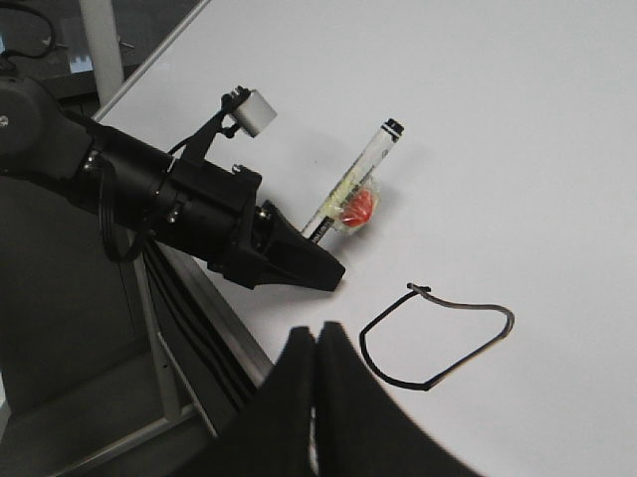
distance between the surface at (444, 460) and the surface at (14, 131) (inches):
11
farther from viewpoint the surface at (444, 460) vs the surface at (14, 131):
surface at (14, 131)
est. distance the surface at (448, 429) to the surface at (322, 383) (inches):
9
the surface at (465, 262)/the surface at (322, 383) closer to camera:
surface at (322, 383)
the surface at (448, 429) distance to camera (inches):
11
the surface at (392, 156) depth from viewpoint (inches):
16
